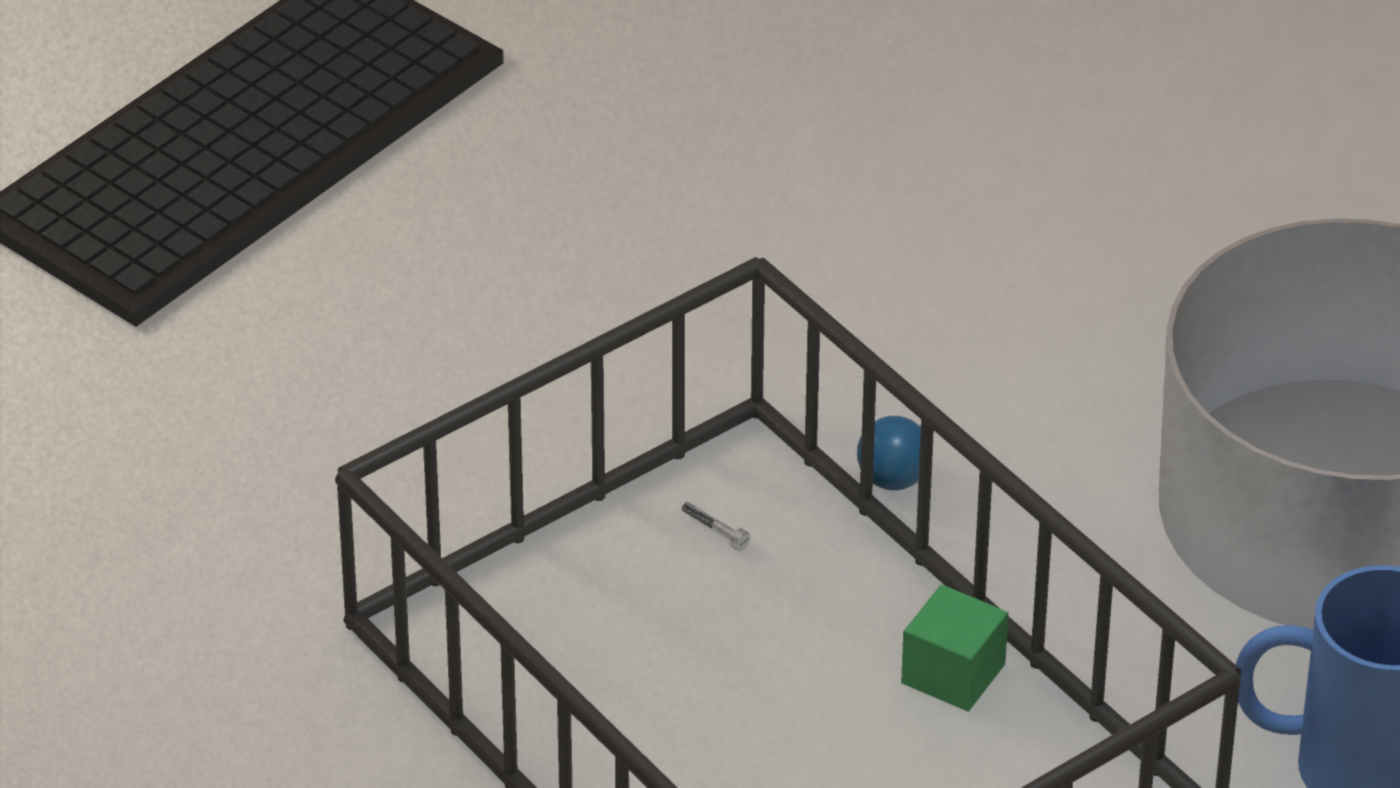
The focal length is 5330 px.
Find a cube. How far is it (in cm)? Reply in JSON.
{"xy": [954, 647], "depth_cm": 269.6}
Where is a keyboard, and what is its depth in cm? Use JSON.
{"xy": [235, 145], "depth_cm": 301.5}
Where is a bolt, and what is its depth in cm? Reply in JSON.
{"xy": [721, 528], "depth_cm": 280.3}
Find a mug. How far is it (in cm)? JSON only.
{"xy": [1341, 683], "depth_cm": 261.1}
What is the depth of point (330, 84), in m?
3.055
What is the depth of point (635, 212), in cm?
300.0
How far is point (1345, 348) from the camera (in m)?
2.879
